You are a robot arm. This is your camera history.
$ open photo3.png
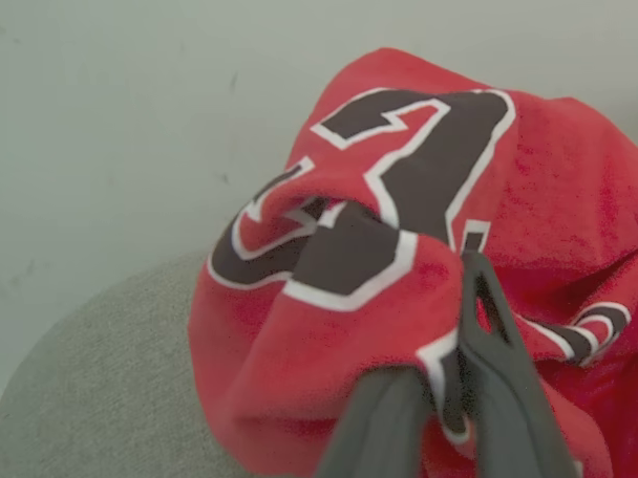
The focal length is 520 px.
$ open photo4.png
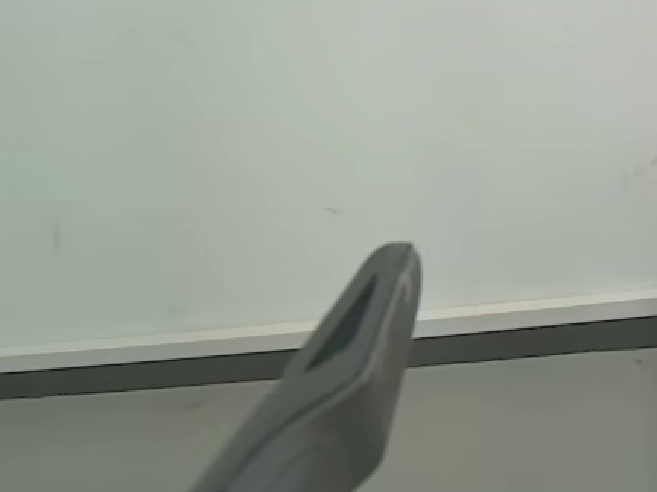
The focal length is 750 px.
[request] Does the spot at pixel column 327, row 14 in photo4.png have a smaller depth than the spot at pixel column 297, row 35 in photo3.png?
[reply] no
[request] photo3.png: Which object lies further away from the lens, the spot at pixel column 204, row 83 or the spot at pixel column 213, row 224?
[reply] the spot at pixel column 213, row 224
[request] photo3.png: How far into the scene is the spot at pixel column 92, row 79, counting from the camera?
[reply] about 458 millimetres
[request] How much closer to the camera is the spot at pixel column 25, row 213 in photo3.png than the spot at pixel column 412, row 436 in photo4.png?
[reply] 230 millimetres
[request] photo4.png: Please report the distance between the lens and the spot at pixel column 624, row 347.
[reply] about 728 millimetres
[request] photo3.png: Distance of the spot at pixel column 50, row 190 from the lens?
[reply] about 503 millimetres
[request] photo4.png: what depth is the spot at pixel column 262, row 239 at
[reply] about 775 millimetres
